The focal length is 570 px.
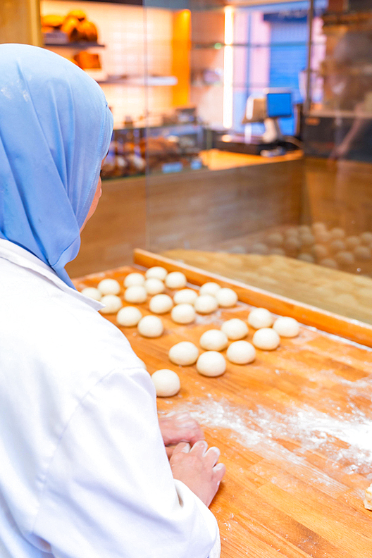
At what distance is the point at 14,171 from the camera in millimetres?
785

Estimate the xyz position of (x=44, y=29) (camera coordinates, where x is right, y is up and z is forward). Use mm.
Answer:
(-984, 1726, 3980)

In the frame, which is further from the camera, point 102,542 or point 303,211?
point 303,211

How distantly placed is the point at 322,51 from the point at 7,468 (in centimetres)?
242

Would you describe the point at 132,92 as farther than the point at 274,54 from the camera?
Yes

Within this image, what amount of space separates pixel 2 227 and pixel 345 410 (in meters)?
0.91

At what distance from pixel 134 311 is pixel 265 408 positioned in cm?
67

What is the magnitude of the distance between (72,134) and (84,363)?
13.4 inches

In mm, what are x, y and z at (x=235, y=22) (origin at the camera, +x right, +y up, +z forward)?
(224, 1157, 2580)

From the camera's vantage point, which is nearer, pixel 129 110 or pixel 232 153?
pixel 232 153

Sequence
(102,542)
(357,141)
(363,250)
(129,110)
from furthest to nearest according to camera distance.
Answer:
(129,110) > (357,141) > (363,250) > (102,542)

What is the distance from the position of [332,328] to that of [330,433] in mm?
577

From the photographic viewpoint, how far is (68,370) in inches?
25.9

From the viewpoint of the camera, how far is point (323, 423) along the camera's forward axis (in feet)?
4.19

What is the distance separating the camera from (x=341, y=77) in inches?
102

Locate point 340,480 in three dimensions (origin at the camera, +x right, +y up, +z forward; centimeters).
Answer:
(30, -39, 108)

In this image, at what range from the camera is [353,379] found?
1.49 m

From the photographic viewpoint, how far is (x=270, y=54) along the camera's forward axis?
8.31 ft

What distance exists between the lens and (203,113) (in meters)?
2.81

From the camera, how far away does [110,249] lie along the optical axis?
11.6ft

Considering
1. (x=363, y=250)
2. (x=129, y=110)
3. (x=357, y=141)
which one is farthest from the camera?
(x=129, y=110)

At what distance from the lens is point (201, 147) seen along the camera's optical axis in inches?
113

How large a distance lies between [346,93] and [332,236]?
2.30 ft
